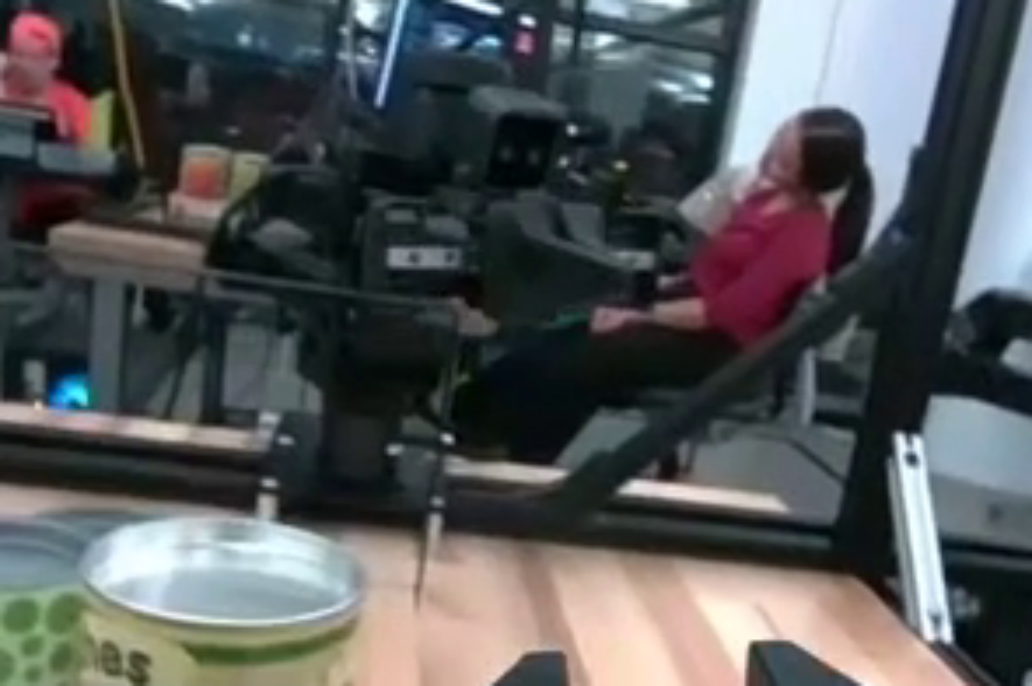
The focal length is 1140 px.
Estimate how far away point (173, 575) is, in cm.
27.4
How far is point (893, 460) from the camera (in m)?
0.793
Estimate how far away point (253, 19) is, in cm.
382.8
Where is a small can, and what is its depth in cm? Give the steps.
Position in the image: (225, 593)
Opposite edges: (81, 570), (350, 660)
Size in the image = sqrt((350 - 81)**2 + (660 - 570)**2) = 284 px
Actual size ~ 6.6 cm
Distance = focal length * actual size / size in the image = 1140 * 6.6 / 284 = 26.5 cm
